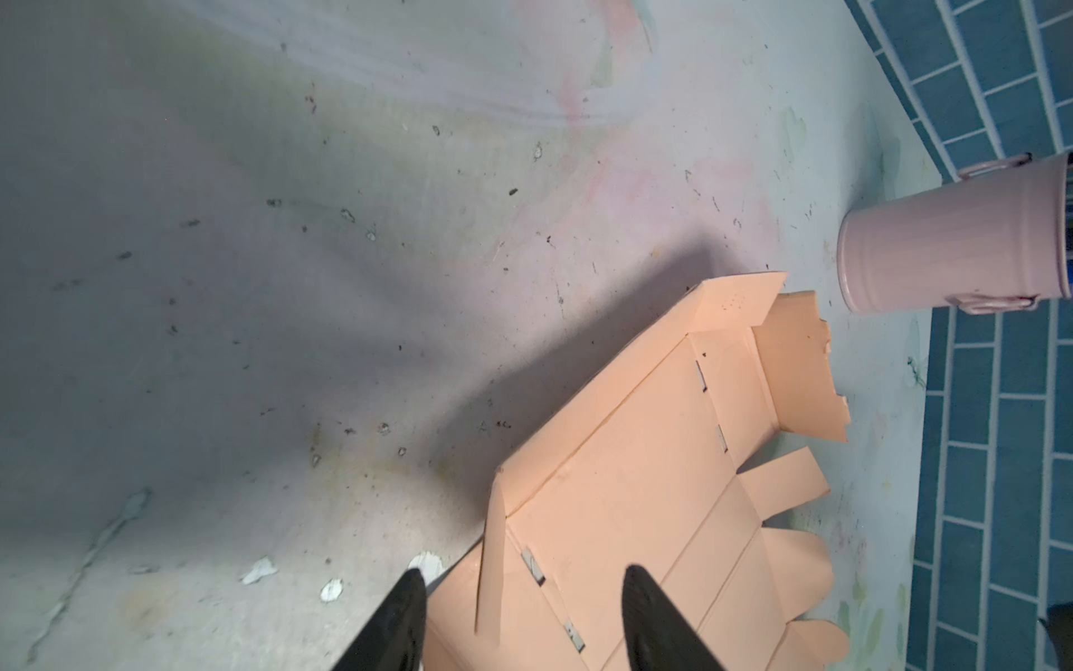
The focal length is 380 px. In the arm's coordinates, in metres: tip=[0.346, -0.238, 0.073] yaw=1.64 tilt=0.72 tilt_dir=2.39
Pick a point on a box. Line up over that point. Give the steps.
Box: at (639, 494)
Spot straight below the gripper: (429, 506)
Gap right in the image: about 0.114 m
Gap up in the image: about -0.015 m, ignoring height (the point only appears above the landing spot because of the viewpoint)
Image right, in the arm's axes = (cos(yaw), sin(yaw)) = (cos(1.64), sin(1.64)) = (-0.069, 0.998)
Image up, in the arm's axes = (-sin(yaw), cos(yaw)) = (-0.998, -0.069)
Move = gap right * image right + gap up * image up = 0.114 * (-0.069, 0.998) + (-0.015) * (-0.998, -0.069) = (0.007, 0.115) m
Target = tip + move = (0.346, -0.238) + (0.007, 0.115) = (0.353, -0.123) m
Length of the move = sqrt(0.007^2 + 0.115^2) = 0.115 m
Already lined up (within 0.02 m)? 0.115 >= 0.02, so no
